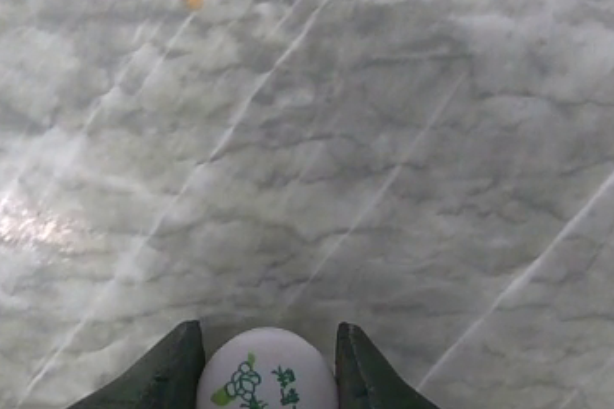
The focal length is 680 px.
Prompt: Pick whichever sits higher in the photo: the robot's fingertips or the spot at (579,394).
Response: the robot's fingertips

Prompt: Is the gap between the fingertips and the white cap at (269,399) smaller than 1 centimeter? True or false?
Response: false

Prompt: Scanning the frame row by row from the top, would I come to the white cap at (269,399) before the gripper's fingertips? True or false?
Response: false

